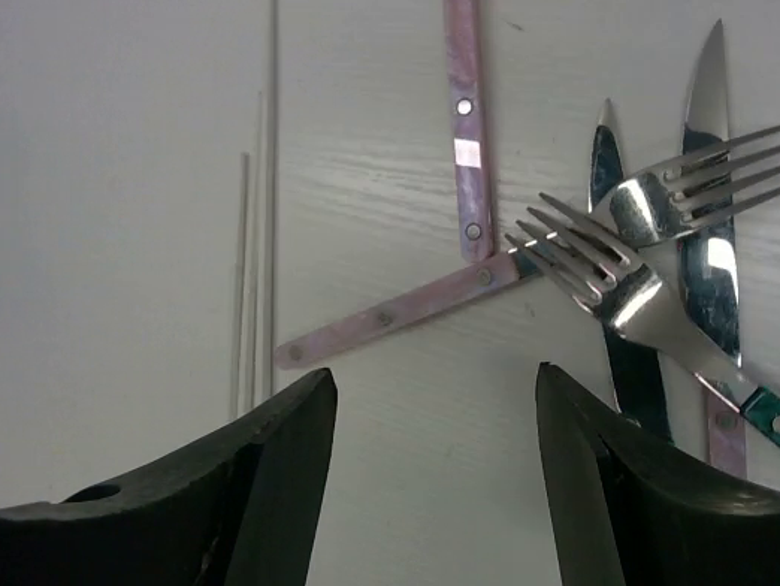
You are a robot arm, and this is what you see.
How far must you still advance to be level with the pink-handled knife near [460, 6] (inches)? 5.6 inches along the approach axis.
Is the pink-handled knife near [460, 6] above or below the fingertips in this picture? The pink-handled knife near [460, 6] appears above the fingertips in the picture.
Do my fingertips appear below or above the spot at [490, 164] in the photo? The fingertips appear below the spot at [490, 164] in the photo.
